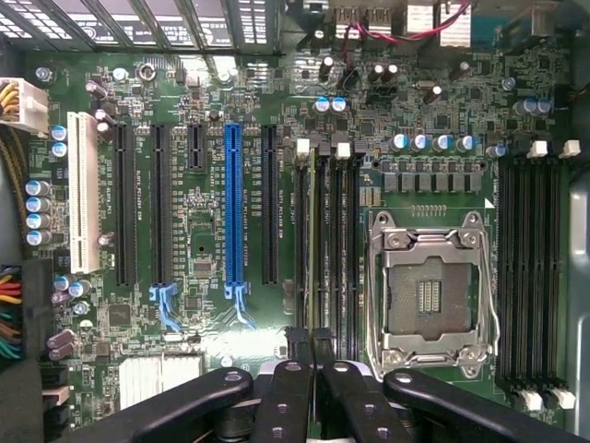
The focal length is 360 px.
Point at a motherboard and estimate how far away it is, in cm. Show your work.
Pixel: (253, 203)
Endpoints: (28, 237), (534, 234)
Apparent size = √((534 − 28)² + (237 − 234)²) = 506 px
Actual size ≈ 29.5 cm
Distance = focal length × actual size ÷ apparent size = 360 × 29.5 ÷ 506 = 21.0 cm
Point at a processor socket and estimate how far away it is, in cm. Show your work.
Pixel: (429, 311)
Endpoints: (432, 228), (432, 365)
Apparent size = 365 − 228 = 137 px
Actual size ≈ 8.2 cm
Distance = focal length × actual size ÷ apparent size = 360 × 8.2 ÷ 137 = 21.5 cm
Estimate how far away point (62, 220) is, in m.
0.205
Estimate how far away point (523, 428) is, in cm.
7.7
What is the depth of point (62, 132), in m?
0.196
